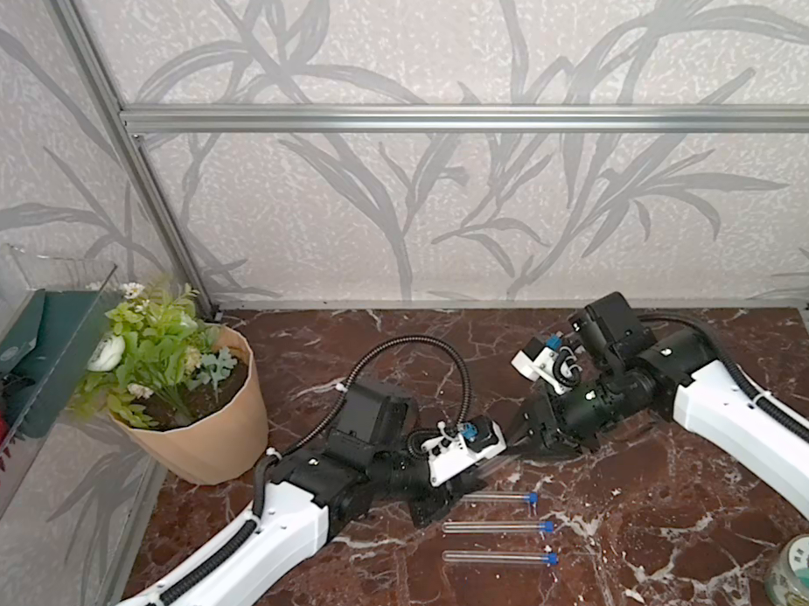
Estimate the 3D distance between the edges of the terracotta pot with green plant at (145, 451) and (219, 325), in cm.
19.9
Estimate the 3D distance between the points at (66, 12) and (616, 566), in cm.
103.3
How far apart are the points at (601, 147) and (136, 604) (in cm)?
87.9
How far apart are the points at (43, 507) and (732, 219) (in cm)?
113.7
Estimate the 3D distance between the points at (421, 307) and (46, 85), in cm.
65.7
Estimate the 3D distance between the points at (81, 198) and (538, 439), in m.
0.733
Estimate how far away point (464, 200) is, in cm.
110.0
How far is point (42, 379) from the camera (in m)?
0.650
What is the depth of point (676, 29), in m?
0.887
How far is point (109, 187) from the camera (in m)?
0.973
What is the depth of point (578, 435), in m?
0.717
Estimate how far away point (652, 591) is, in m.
0.886
